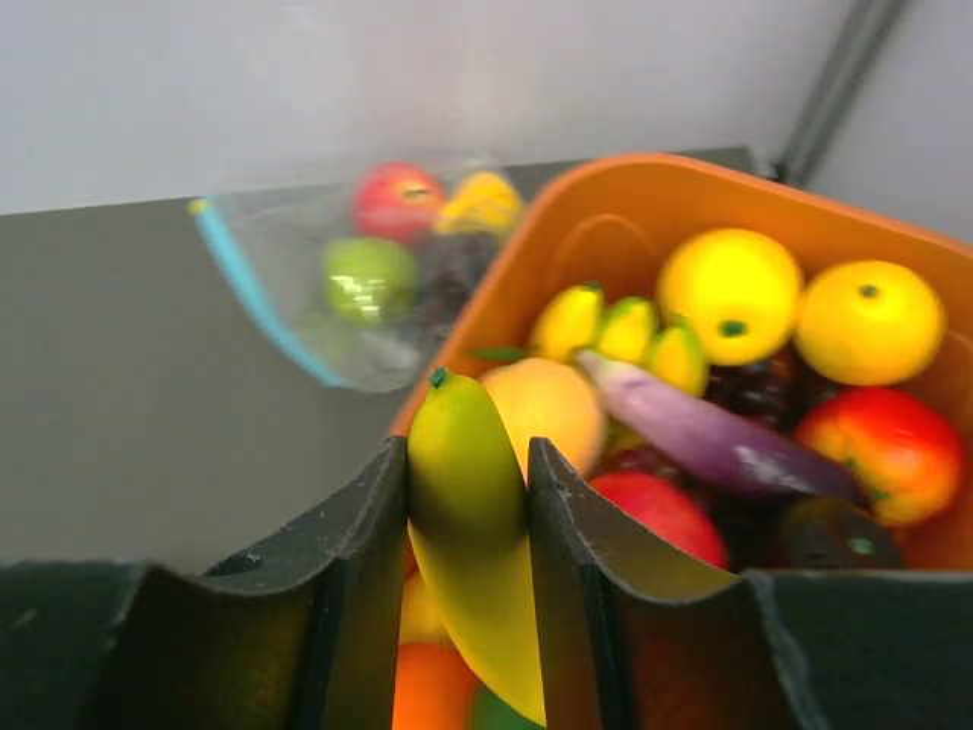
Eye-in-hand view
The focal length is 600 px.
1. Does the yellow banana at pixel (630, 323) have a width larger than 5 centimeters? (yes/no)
no
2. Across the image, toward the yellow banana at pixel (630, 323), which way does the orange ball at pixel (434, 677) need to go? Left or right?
right
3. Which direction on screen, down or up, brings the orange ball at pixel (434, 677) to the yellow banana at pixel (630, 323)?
up
